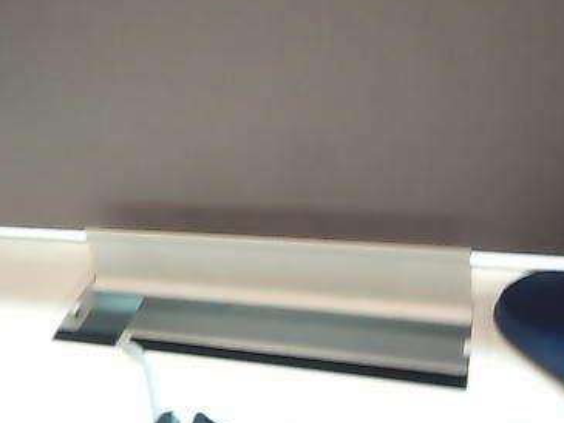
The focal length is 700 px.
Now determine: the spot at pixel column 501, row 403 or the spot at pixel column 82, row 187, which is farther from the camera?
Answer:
the spot at pixel column 82, row 187
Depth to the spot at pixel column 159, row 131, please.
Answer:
0.630 metres
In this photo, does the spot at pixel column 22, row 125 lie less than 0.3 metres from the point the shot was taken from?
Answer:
nope
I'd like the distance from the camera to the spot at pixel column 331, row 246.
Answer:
0.628 metres
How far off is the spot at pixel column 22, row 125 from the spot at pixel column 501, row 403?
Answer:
0.486 metres
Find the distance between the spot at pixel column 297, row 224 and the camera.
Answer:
0.660 metres
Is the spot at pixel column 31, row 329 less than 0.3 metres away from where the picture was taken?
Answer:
nope
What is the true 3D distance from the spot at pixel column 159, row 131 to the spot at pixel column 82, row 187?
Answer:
0.127 metres
